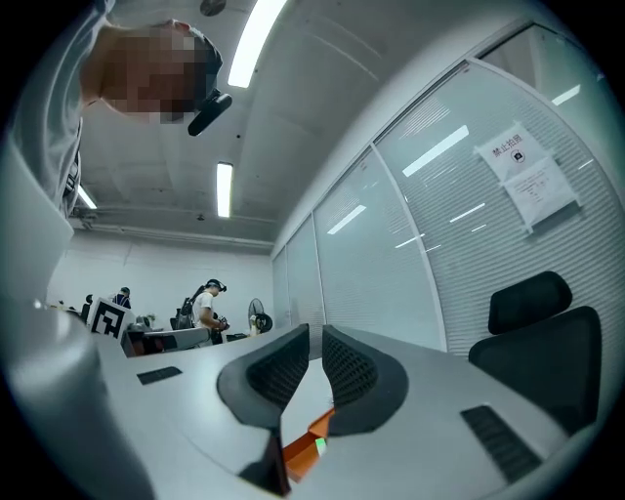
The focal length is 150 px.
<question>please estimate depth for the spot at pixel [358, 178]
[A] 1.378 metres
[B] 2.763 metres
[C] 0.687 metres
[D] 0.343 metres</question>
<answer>A</answer>
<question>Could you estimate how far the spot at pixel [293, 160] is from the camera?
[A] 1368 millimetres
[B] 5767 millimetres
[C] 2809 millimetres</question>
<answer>C</answer>
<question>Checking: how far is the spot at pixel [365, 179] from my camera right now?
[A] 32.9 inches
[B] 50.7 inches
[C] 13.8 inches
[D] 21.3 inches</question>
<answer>B</answer>
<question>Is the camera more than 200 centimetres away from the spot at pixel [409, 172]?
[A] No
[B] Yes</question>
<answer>A</answer>
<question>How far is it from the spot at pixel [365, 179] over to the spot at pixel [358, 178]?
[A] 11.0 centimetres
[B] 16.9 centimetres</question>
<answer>A</answer>
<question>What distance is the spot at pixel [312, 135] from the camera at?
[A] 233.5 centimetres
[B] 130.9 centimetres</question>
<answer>A</answer>
